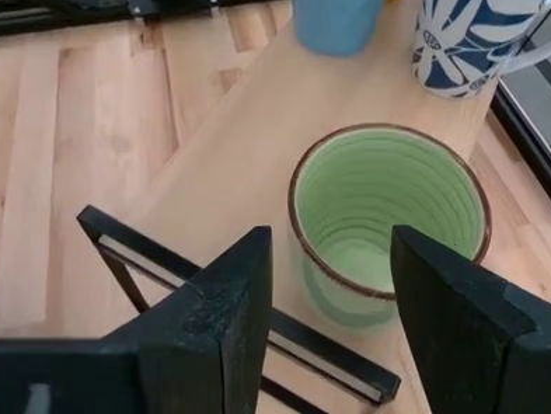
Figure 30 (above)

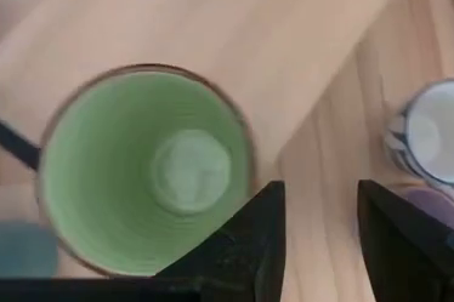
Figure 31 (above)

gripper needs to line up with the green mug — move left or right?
Left
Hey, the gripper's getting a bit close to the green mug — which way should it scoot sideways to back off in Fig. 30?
Left
